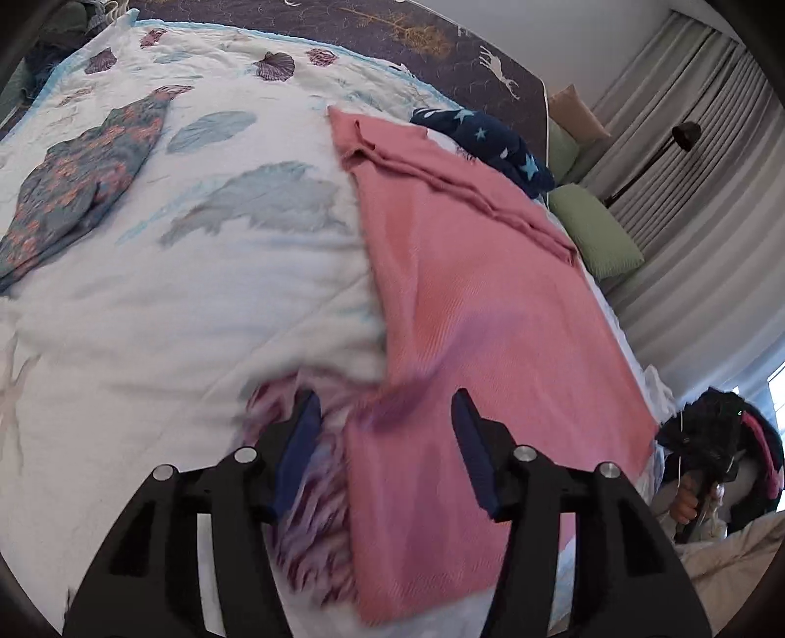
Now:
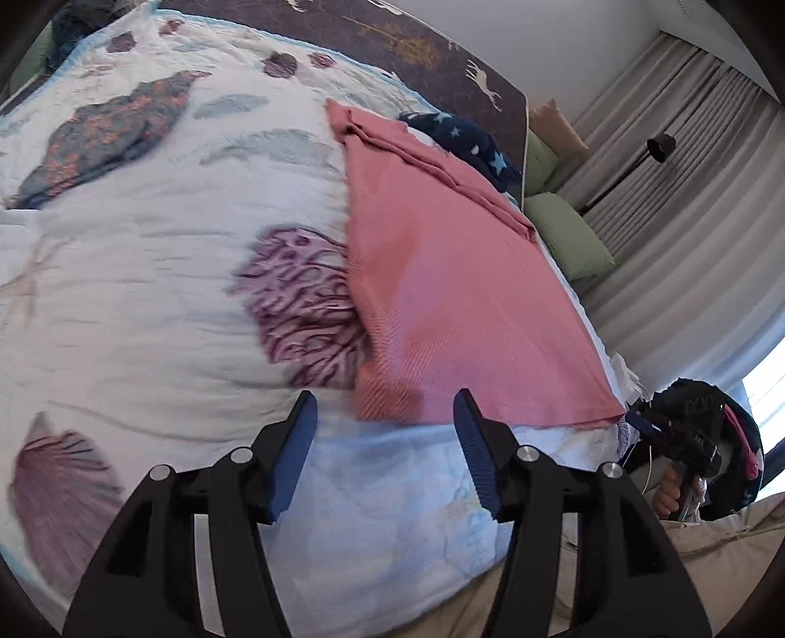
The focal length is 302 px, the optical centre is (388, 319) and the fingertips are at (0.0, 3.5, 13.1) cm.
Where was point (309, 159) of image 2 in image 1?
[306, 215]
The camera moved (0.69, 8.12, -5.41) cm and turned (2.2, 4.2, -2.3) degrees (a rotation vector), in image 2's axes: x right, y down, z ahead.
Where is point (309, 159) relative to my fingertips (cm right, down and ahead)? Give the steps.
Match in image 1: (306, 215)
Lens distortion: too large to triangulate
Depth ≈ 24.1 cm
Right of the camera ≈ -7.2 cm
Down from the camera ≈ -14.6 cm
From the fingertips = (right, down, depth) - fingertips = (-7.2, -14.6, 24.1) - (0.0, 3.5, 13.1) = (-7.2, -18.1, 11.0) cm
Would the fingertips close on that exact spot? no
